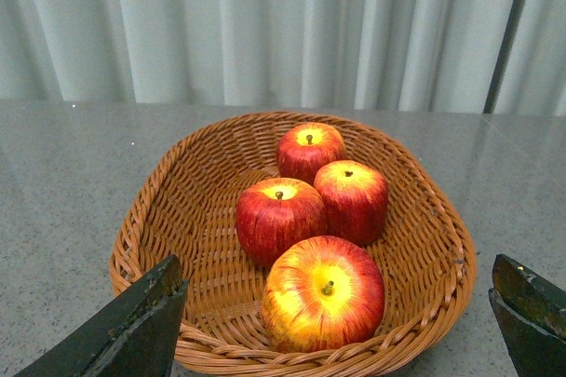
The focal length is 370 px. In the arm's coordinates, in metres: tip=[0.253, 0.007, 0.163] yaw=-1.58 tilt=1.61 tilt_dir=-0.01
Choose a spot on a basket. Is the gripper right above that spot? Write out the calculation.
Basket: at (150, 223)
Spot straight below the gripper: below the image
Offset right in the image ≈ -0.113 m
Offset up in the image ≈ 0.146 m
Image right, in the arm's axes = (cos(yaw), sin(yaw)) = (cos(-1.58), sin(-1.58)) = (-0.009, -1.000)
Image up, in the arm's axes = (-sin(yaw), cos(yaw)) = (1.000, -0.009)
Move = offset right × image right + offset up × image up = -0.113 × (-0.009, -1.000) + 0.146 × (1.000, -0.009) = (0.147, 0.112) m
Goal = tip + move = (0.253, 0.007) + (0.147, 0.112) = (0.400, 0.119) m
Length of the move = √(0.147² + 0.112²) = 0.185 m
Lined up (within 0.02 m)? 0.185 ≥ 0.02, so no
